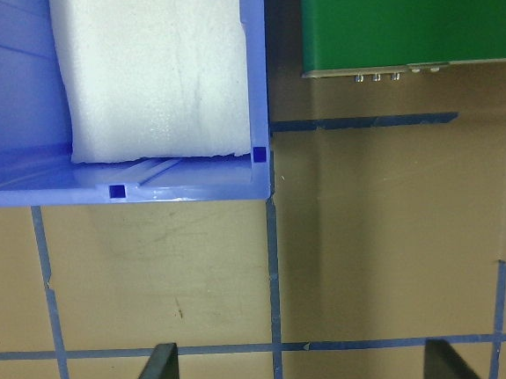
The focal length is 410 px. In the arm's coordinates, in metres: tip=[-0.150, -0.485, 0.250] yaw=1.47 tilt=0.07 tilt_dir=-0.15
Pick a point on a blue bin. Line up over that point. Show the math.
Blue bin: at (28, 169)
Going straight down, the gripper lands at: (281, 216)
Offset right in the image ~ -0.198 m
Offset up in the image ~ 0.060 m
Image right, in the arm's axes = (cos(yaw), sin(yaw)) = (cos(1.47), sin(1.47)) = (0.101, 0.995)
Image up, in the arm's axes = (-sin(yaw), cos(yaw)) = (-0.995, 0.101)
Move = offset right * image right + offset up * image up = -0.198 * (0.101, 0.995) + 0.060 * (-0.995, 0.101) = (-0.080, -0.191) m
New position = tip + move = (-0.150, -0.485) + (-0.080, -0.191) = (-0.230, -0.676) m
Length of the move = sqrt((-0.080)**2 + (-0.191)**2) = 0.207 m
Lined up already (within 0.02 m)? 0.207 >= 0.02, so no
